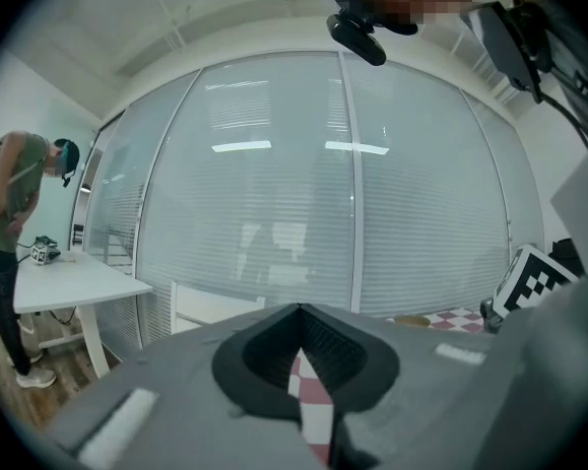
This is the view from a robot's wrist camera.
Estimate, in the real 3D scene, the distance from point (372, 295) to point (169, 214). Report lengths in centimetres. About 89.8 cm
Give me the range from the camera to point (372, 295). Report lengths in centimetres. About 49.2 cm
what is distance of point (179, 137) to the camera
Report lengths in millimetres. About 620 mm
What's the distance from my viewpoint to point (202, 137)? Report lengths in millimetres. About 605 mm
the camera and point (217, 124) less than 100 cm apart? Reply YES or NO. YES
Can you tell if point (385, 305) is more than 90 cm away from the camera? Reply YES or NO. NO
